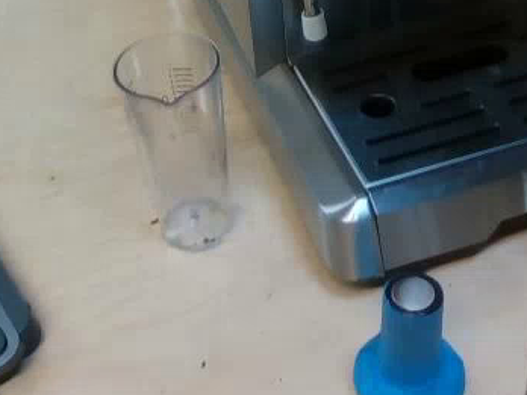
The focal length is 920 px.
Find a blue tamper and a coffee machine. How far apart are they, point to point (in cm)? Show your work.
Blue tamper: pixel (409, 374), depth: about 40.6 cm
Coffee machine: pixel (445, 6), depth: about 53.1 cm
Offset across the image: about 19.5 cm
Depth offset = 53.1 - 40.6 = 12.5 cm
Distance = sqrt(offset across the image^2 + depth offset^2) = sqrt(19.5^2 + 12.5^2) = 23.2 cm
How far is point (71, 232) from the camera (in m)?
0.530
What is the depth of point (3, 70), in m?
0.648
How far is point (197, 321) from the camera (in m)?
0.475
